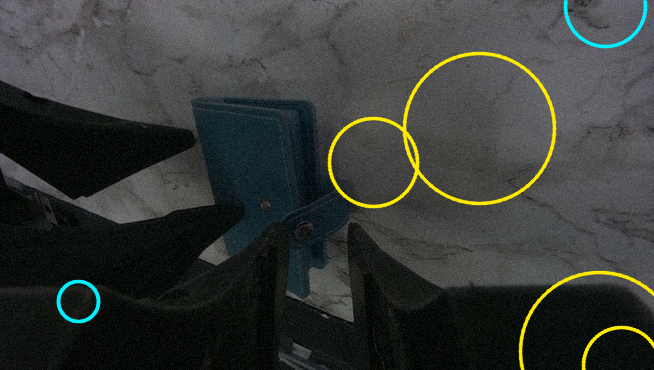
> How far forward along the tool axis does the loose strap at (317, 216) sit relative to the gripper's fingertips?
0.8 cm
